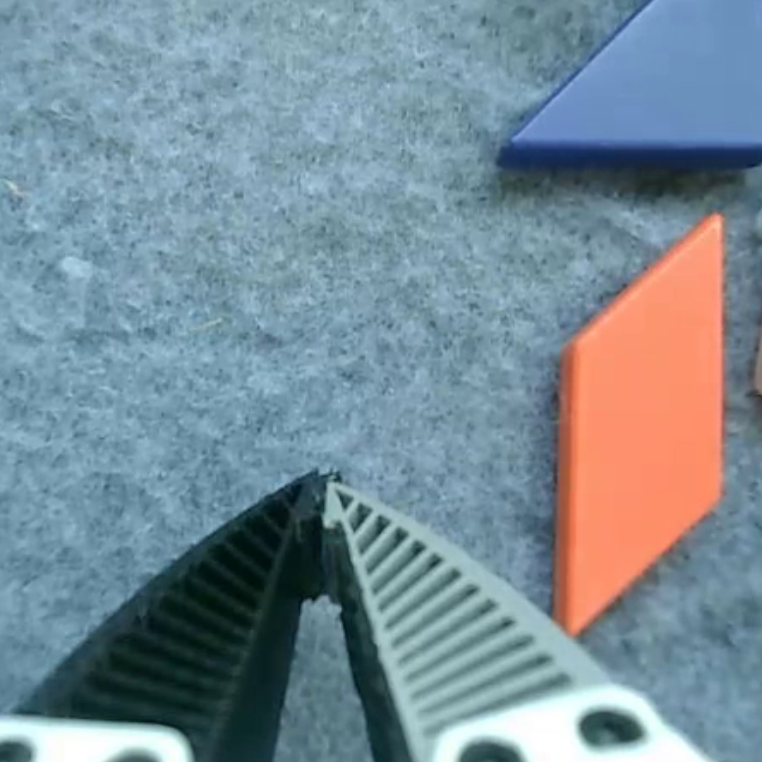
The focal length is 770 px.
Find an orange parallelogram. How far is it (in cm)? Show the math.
Pixel: (642, 424)
Edges: (560, 422), (723, 427)
Apparent size = sqrt((723 - 560)^2 + (427 - 422)^2) = 163 px
Physical size: about 2.6 cm
Depth = focal length * physical size / apparent size = 770 * 2.6 / 163 = 12.3 cm
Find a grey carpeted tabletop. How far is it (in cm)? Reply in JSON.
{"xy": [74, 229], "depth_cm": 13.8}
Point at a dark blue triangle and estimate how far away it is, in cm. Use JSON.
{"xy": [677, 84], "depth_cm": 13.1}
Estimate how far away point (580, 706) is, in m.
0.076
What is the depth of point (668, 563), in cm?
13.3
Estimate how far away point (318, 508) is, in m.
0.122
